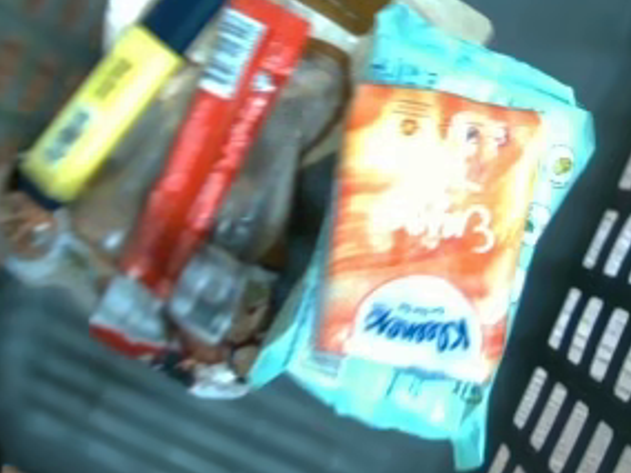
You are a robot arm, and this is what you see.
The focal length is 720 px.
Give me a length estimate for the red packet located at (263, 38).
4.9 inches
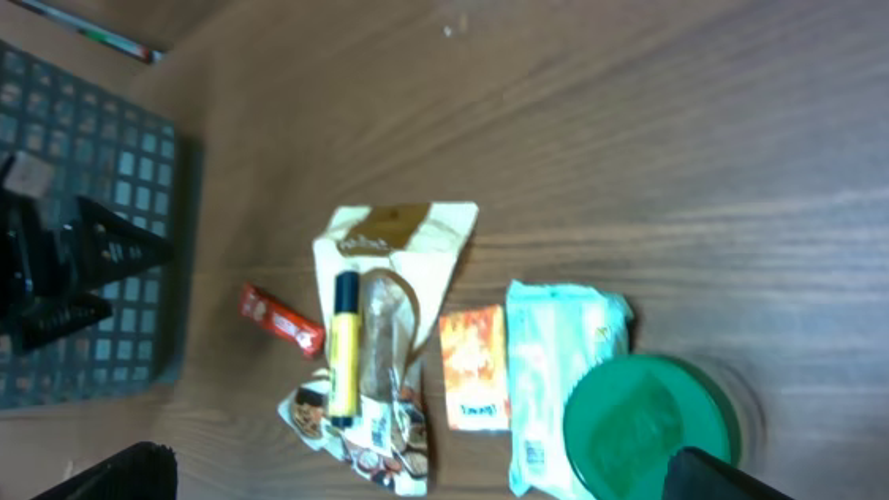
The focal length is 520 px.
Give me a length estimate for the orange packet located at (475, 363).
3.0 inches
